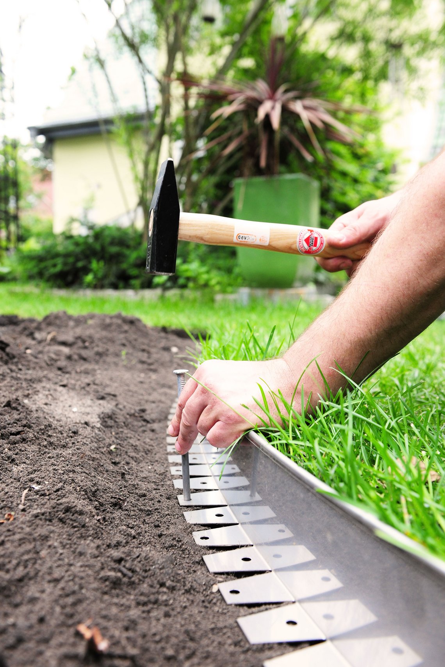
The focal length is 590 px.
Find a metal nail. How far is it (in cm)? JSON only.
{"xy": [183, 457], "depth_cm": 63.9}
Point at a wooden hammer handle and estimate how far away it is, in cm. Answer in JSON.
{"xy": [262, 235], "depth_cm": 73.9}
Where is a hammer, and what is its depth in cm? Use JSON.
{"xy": [223, 231], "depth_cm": 73.0}
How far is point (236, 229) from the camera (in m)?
0.73
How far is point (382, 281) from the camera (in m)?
0.57
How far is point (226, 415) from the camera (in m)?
0.61
